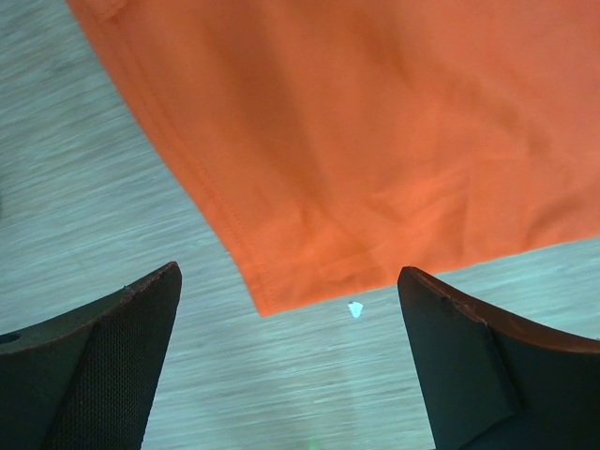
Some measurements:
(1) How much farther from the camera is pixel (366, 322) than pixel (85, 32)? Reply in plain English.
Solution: Relative to pixel (85, 32), pixel (366, 322) is further back by 10.2 centimeters.
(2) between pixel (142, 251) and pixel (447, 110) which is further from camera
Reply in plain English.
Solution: Of pixel (142, 251) and pixel (447, 110), the camera is farther from pixel (142, 251).
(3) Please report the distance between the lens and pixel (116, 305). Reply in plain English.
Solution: Seen from the camera, pixel (116, 305) lies at a depth of 9.8 centimeters.
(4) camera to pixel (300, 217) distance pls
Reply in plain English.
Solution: Seen from the camera, pixel (300, 217) lies at a depth of 21.8 centimeters.
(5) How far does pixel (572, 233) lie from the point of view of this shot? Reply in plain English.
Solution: Measured from the camera, pixel (572, 233) is 22.1 centimeters away.
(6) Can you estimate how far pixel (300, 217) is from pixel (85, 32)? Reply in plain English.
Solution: A string stretched from pixel (85, 32) to pixel (300, 217) would measure 13.9 centimeters.
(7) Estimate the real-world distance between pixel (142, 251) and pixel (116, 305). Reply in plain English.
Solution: The distance of pixel (142, 251) from pixel (116, 305) is about 15.3 centimeters.
